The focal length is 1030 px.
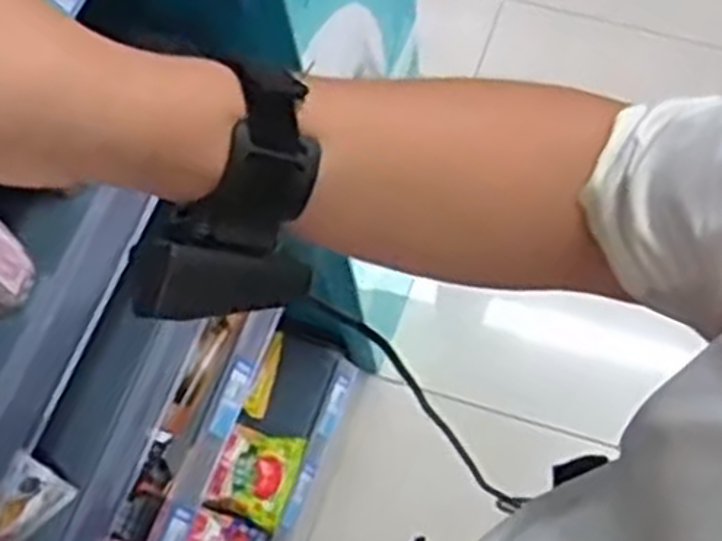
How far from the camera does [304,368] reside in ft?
5.066

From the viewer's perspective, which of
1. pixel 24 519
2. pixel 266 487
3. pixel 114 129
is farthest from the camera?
pixel 266 487

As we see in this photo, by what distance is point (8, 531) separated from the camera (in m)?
0.951

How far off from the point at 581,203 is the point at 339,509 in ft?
4.691

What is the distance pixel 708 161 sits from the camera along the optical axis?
1.251 ft

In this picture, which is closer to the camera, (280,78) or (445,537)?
(280,78)

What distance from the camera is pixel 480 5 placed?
243.9 cm

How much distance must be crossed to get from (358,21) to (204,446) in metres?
0.535

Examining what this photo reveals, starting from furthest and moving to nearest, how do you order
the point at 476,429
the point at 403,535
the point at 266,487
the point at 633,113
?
the point at 403,535 > the point at 476,429 > the point at 266,487 > the point at 633,113

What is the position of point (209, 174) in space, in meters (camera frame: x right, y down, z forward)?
(-0.055, -0.035, 0.383)

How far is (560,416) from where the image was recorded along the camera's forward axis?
1598 mm

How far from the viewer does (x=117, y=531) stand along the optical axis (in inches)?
44.73

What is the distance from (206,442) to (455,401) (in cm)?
50.8

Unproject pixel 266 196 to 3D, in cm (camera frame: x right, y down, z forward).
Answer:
(-3.6, -2.9, 39.8)

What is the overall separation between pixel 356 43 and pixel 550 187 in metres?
0.717

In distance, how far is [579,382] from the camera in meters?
1.573

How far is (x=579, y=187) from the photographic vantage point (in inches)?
17.41

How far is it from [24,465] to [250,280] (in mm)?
582

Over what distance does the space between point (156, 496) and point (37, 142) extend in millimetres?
895

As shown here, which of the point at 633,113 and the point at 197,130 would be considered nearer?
the point at 197,130

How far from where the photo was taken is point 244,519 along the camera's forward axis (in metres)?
1.452

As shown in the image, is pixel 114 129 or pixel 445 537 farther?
pixel 445 537

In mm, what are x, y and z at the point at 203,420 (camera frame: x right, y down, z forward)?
(-184, 177, 1236)
